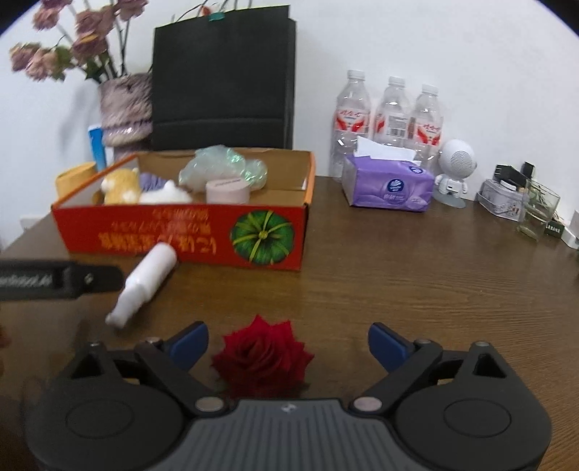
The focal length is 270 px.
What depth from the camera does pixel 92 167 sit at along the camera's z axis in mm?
374

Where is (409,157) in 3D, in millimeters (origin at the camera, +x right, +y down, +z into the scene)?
(207, -180, 407)

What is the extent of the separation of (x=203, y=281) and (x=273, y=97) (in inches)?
11.90

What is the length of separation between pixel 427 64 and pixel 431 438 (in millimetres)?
592

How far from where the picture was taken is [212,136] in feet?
1.348

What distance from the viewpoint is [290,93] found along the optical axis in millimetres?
398

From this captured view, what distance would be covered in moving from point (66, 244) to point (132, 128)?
0.932 ft

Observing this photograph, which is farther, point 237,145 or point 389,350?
point 237,145

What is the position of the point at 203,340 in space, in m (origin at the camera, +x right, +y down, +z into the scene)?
(-0.043, 0.039, 0.126)

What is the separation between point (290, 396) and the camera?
15.9cm

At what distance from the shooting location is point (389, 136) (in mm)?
430

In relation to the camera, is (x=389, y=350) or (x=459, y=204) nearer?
(x=389, y=350)

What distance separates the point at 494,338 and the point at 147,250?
36.7 centimetres

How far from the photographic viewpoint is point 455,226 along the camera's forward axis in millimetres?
380

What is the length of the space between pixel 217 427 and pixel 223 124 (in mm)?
448

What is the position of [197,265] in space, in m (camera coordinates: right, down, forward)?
(-0.096, 0.004, 0.269)

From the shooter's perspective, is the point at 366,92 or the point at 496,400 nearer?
the point at 496,400

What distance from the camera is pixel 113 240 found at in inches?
10.26

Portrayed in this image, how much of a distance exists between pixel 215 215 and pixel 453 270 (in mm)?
271

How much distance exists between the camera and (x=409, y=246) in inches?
12.57

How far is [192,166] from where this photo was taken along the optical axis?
1.090 ft

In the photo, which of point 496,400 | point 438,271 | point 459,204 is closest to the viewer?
point 496,400

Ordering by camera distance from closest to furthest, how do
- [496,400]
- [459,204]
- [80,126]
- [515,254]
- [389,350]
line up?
[496,400], [389,350], [515,254], [459,204], [80,126]
